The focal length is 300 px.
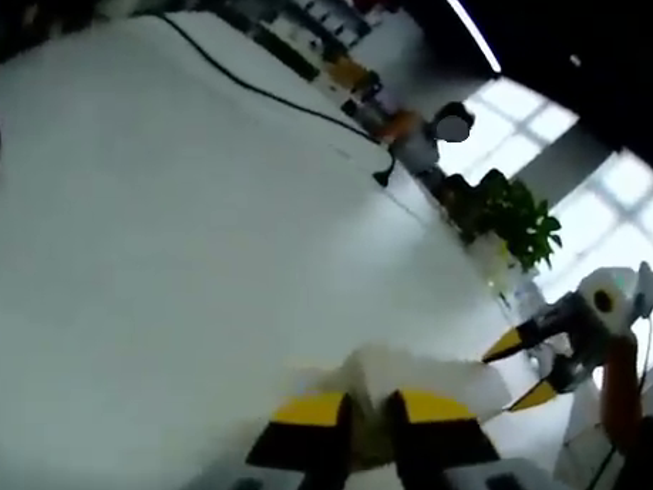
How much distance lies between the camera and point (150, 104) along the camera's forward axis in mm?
176

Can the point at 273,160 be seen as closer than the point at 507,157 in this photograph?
Yes

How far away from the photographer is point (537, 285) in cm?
203.3

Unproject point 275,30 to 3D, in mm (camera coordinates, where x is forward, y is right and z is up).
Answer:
(2339, -591, 2084)

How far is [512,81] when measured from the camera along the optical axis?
3.174 metres

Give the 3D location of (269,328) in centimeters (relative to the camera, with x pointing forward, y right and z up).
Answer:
(13.6, -2.8, -3.9)

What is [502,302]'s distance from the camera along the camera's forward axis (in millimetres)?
890

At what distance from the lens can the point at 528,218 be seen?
2.854 feet

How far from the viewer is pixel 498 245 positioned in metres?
0.882

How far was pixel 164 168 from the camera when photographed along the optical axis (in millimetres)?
151

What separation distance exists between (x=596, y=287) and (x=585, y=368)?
0.271 feet

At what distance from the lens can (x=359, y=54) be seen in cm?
413.7

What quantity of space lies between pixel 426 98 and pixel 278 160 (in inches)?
194.03

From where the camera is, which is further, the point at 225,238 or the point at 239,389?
the point at 225,238

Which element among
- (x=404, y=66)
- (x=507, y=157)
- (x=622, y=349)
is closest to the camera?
(x=622, y=349)

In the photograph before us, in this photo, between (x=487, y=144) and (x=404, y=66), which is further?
(x=404, y=66)

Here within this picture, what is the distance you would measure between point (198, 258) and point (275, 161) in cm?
16.5

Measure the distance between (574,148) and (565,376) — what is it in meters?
3.265

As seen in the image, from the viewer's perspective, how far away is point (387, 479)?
0.108 metres

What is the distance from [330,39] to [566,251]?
4.356 meters

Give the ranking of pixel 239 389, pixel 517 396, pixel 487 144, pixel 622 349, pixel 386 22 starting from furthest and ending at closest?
pixel 386 22
pixel 487 144
pixel 517 396
pixel 622 349
pixel 239 389

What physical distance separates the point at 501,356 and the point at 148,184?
0.325m

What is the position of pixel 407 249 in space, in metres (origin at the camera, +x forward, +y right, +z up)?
(0.400, 0.112, -0.006)
